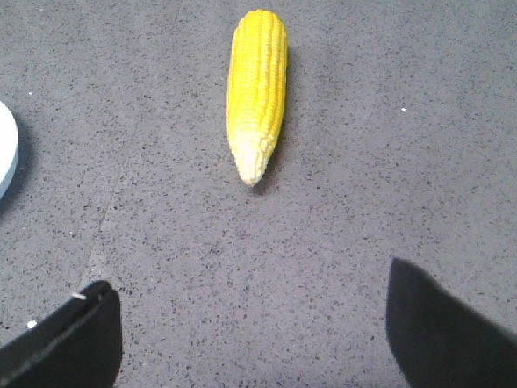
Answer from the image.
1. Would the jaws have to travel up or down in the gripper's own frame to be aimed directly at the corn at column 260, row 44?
Up.
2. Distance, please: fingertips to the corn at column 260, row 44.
Approximately 28.8 cm.
